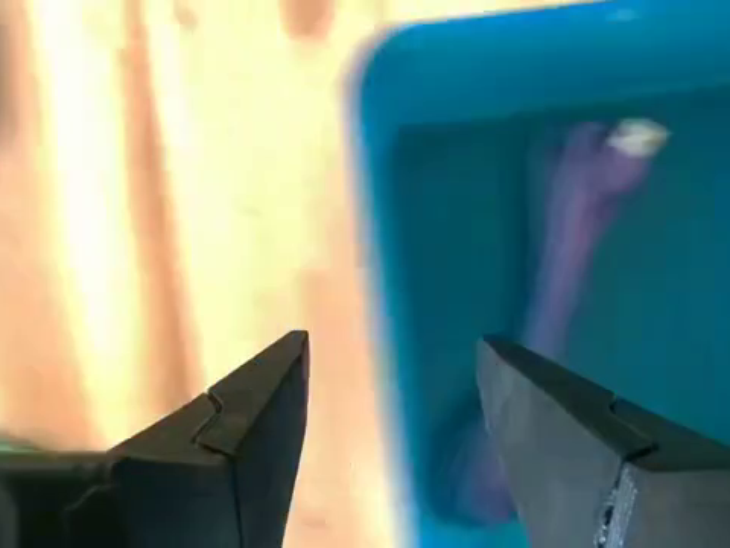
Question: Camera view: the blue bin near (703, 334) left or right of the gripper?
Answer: right

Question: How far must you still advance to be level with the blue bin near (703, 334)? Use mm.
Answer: 84 millimetres

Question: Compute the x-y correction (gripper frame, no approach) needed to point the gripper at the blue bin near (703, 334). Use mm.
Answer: 133 millimetres to the right, then 34 millimetres down

